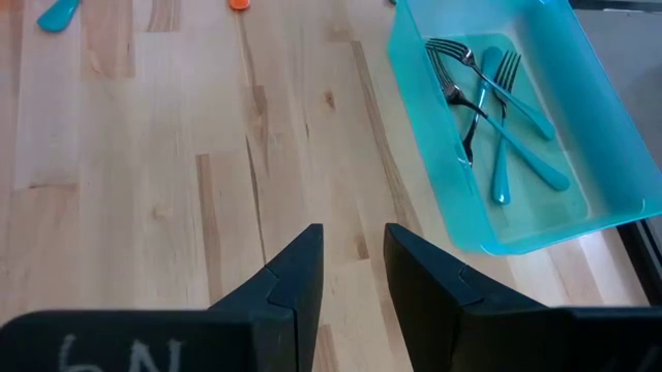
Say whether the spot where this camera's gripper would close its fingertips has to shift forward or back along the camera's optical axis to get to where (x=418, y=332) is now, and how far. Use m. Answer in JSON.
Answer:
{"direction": "back", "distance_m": 0.029}

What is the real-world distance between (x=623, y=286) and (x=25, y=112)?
21.93 inches

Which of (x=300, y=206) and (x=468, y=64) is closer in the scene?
(x=300, y=206)

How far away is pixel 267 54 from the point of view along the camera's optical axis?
329 mm

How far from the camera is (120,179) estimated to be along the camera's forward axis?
0.877ft

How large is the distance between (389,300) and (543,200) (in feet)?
0.636

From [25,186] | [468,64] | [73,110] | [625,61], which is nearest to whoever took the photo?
[25,186]

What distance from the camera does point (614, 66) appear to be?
41.6 cm

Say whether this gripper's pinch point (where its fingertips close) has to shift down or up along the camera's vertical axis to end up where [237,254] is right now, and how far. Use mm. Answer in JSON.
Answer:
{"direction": "down", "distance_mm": 37}

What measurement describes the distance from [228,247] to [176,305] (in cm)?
5.5

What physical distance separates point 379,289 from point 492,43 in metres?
0.312

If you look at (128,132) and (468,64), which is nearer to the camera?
(128,132)

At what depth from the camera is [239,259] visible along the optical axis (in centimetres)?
26.6

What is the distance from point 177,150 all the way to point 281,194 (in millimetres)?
95

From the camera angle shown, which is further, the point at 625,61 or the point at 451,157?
the point at 625,61

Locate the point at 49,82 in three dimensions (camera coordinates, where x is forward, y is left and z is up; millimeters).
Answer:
(280, 234, 86)

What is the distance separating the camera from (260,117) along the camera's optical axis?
1.007 feet

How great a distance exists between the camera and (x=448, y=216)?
0.303 metres

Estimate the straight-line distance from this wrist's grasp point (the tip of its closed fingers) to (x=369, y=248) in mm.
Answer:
185

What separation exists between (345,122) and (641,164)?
0.888 ft

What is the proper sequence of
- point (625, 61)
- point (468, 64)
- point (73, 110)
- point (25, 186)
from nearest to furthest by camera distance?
point (25, 186) < point (73, 110) < point (468, 64) < point (625, 61)

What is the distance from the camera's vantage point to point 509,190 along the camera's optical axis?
333mm

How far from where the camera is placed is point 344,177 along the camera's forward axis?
30.5cm

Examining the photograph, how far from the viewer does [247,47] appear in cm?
32.7

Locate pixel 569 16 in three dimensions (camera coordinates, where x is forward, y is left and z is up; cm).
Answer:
(33.9, -24.6, 17.1)

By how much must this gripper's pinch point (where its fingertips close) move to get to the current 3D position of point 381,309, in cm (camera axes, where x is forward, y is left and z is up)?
(16.6, -3.3, -8.4)

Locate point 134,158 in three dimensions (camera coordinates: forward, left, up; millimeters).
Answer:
(274, 158, 21)
